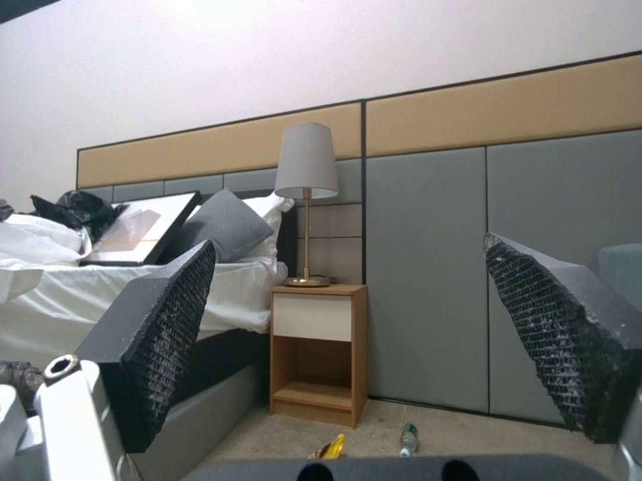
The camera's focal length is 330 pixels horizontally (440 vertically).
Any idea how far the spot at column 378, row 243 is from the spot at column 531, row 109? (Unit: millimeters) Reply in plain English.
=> Straight-line distance, the spot at column 378, row 243 to the spot at column 531, row 109: 770 mm.
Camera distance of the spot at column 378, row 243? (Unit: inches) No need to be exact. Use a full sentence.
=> From the viewpoint of this photo, the spot at column 378, row 243 is 59 in away.
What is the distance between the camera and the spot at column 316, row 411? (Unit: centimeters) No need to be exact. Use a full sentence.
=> The spot at column 316, row 411 sits 134 cm from the camera.
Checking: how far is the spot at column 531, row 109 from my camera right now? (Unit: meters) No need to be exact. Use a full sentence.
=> In this image, the depth of the spot at column 531, row 109 is roughly 1.37 m.
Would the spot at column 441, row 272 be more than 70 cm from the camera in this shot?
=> yes
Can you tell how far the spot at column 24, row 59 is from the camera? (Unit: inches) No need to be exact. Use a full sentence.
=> From the lens, the spot at column 24, row 59 is about 101 in away.
